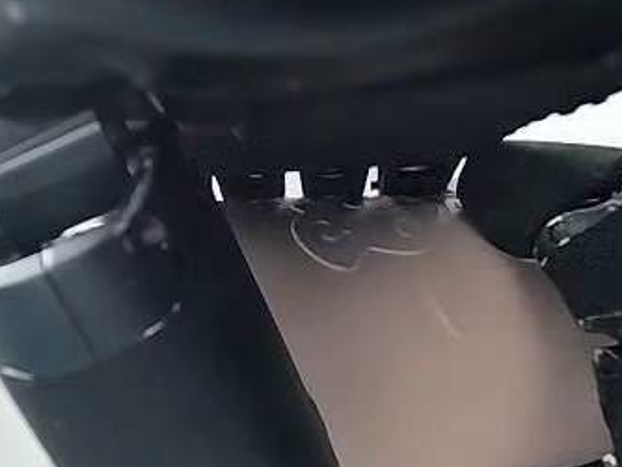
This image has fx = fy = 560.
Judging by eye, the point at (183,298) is 6.1 centimetres from the camera.
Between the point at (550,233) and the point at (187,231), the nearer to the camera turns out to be the point at (187,231).
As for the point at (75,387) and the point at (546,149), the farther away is the point at (546,149).
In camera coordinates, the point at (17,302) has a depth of 5.5 centimetres.
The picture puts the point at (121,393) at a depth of 5.9 centimetres.
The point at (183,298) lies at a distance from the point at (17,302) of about 1.7 centimetres.
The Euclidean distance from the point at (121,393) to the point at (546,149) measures 9.9 centimetres.
